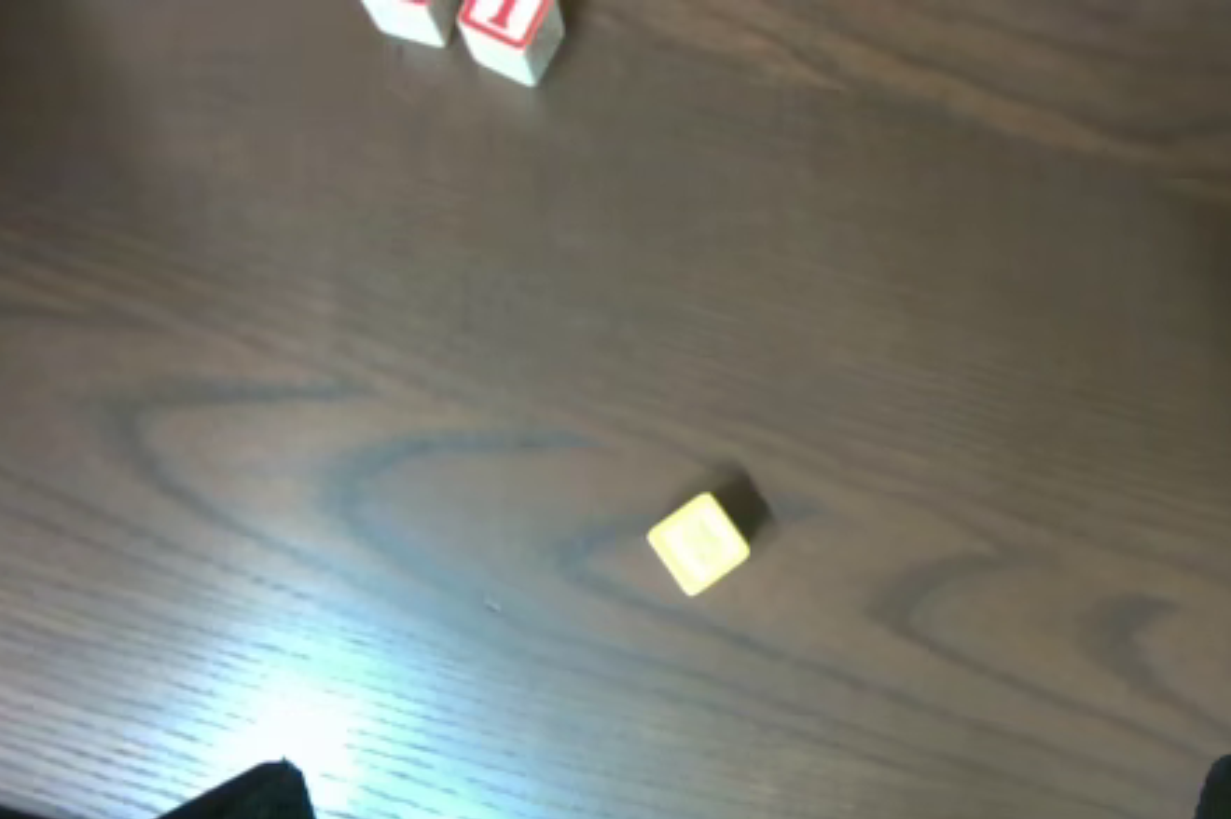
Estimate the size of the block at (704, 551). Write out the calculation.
Physical size ≈ 3.0 cm
Edges: (675, 511), (722, 574)
Size in pixels = sqrt((722 - 675)^2 + (574 - 511)^2) = 79 px
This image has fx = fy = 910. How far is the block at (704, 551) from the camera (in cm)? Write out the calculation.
Distance from the camera = focal length * physical size / size in pixels = 910 * 3.0 / 79 = 34.6 cm
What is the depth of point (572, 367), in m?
0.383
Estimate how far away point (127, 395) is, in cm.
37.4
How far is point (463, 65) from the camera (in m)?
0.387
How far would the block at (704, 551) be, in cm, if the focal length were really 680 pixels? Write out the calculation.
Distance from the camera = focal length * physical size / size in pixels = 680 * 3.0 / 79 = 25.8 cm
